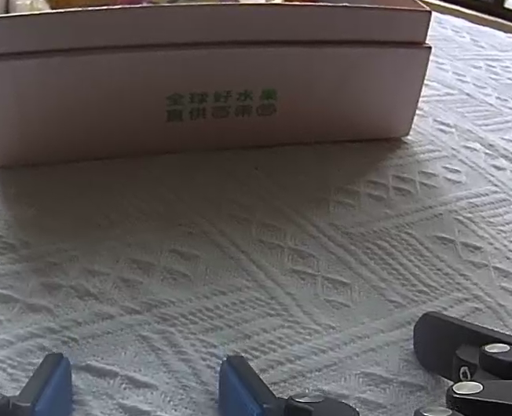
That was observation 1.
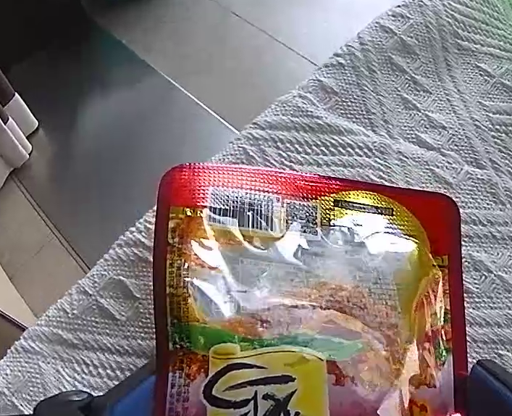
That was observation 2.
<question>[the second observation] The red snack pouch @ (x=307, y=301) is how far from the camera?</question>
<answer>12 cm</answer>
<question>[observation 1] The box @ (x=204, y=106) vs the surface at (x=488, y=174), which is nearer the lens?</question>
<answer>the box @ (x=204, y=106)</answer>
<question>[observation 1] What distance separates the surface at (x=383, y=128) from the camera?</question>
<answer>28 cm</answer>
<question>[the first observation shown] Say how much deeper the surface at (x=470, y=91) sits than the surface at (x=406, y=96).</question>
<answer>8 cm</answer>
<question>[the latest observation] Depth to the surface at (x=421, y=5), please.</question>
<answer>21 cm</answer>
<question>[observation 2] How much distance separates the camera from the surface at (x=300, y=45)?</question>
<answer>95 cm</answer>
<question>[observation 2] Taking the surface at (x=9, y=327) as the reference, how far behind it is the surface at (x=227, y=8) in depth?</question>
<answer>47 cm</answer>
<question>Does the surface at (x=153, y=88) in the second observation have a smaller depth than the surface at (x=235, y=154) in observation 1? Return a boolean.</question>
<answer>false</answer>
